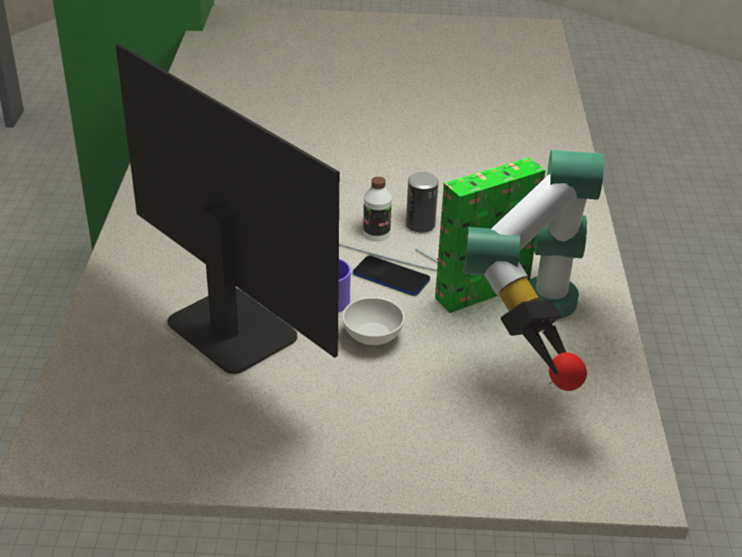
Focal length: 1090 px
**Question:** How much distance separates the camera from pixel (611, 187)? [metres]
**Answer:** Pixel (611, 187) sits about 4.30 m away.

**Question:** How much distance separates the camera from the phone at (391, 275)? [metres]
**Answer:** The phone at (391, 275) sits about 2.23 m away.

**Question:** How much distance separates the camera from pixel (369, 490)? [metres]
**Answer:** Pixel (369, 490) sits about 1.78 m away.

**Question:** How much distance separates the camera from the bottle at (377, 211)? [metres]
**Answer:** The bottle at (377, 211) sits about 2.30 m away.

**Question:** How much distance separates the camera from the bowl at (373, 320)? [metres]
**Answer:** The bowl at (373, 320) sits about 2.12 m away.

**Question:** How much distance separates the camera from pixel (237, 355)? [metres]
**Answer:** Pixel (237, 355) sits about 2.02 m away.

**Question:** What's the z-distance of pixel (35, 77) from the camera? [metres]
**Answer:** I'd estimate 4.94 m.

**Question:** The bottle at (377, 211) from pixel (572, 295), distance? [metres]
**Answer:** Looks like 0.45 m.

